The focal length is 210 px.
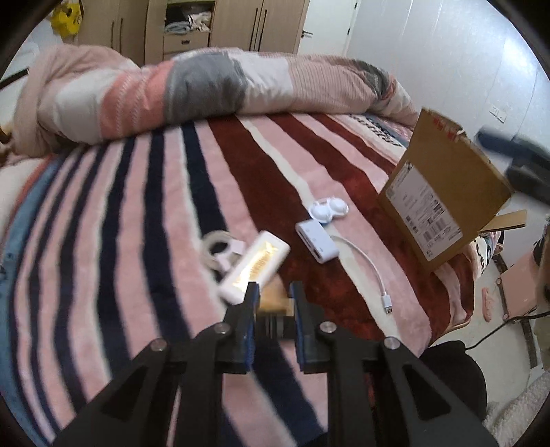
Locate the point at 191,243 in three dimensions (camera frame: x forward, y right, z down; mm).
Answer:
(220, -91, 11)

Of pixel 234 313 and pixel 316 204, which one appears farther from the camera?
pixel 316 204

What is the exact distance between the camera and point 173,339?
156mm

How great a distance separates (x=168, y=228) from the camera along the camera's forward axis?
0.741ft

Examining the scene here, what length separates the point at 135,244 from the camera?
20.6cm

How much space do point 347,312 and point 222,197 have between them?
205 millimetres

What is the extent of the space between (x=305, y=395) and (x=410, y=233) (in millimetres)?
260

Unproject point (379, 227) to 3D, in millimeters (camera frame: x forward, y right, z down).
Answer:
(280, 153, -9)

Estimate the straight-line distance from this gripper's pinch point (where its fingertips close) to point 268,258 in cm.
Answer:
8.0

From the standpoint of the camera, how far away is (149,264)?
0.640ft

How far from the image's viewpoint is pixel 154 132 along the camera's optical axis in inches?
15.48

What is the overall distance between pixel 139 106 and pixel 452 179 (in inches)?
22.16

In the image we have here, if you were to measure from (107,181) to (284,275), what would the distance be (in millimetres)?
330

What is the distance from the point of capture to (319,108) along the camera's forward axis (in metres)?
0.55

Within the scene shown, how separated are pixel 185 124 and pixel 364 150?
432mm

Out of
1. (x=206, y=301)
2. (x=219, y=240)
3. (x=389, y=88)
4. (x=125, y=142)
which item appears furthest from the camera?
(x=389, y=88)

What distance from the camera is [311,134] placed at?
0.44 metres

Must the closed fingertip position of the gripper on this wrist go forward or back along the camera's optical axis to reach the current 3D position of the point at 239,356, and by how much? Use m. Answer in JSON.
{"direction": "back", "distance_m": 0.064}

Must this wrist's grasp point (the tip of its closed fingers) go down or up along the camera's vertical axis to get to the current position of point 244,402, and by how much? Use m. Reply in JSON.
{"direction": "down", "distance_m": 0.109}

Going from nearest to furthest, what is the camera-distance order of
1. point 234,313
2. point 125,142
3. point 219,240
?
point 234,313 → point 219,240 → point 125,142

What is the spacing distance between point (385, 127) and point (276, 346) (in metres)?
0.81

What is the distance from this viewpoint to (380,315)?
203mm

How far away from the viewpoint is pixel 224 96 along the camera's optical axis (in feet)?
1.32

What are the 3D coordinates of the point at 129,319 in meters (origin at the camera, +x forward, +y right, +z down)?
(0.155, -0.139, 0.082)

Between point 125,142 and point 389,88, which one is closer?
point 125,142

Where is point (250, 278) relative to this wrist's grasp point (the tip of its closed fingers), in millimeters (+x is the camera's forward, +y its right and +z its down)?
(63, -22, 7)

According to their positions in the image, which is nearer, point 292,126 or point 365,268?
point 365,268
